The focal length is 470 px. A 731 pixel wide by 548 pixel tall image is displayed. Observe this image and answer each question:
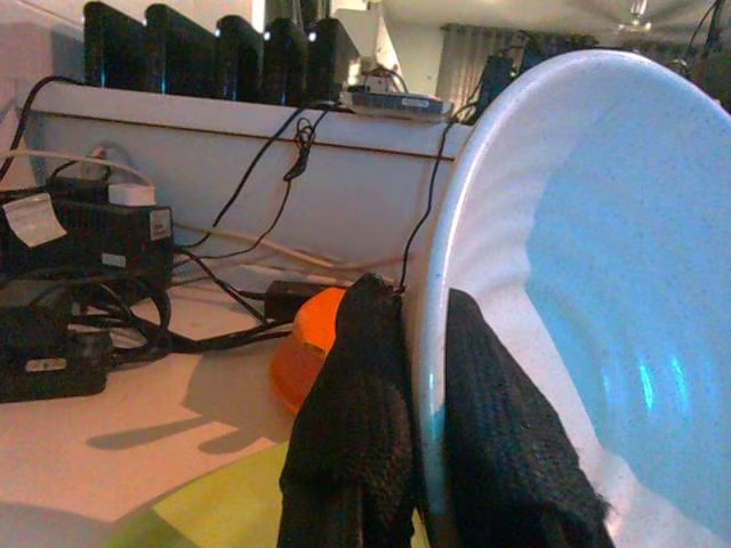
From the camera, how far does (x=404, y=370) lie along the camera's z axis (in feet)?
0.219

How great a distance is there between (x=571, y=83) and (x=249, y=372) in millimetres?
363

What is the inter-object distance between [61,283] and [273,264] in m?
0.252

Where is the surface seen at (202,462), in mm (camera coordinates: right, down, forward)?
(-103, 117, 294)

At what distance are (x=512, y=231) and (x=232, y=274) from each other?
49.5cm

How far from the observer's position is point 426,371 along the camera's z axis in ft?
0.209

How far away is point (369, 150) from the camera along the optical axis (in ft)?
1.749

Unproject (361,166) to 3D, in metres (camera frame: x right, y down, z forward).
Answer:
(-0.002, -0.134, 0.539)

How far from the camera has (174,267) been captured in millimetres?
575

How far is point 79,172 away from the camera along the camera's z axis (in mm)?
571

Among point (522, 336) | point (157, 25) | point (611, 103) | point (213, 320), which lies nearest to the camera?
point (611, 103)

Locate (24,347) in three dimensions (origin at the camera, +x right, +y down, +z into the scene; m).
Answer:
(-0.247, 0.049, 0.335)

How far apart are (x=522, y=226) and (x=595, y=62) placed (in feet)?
0.158

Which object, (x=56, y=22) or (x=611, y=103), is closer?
(x=611, y=103)

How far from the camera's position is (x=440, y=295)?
6.7cm

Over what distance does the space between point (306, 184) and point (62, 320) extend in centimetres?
30.1

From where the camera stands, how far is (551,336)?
0.145 m

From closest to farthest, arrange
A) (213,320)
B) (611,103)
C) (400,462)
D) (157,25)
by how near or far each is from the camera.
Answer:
(400,462) < (611,103) < (213,320) < (157,25)

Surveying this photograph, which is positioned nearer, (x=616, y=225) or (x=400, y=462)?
(x=400, y=462)

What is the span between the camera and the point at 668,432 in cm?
14.3

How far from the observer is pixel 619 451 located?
0.142m

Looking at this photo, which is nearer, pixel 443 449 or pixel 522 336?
pixel 443 449
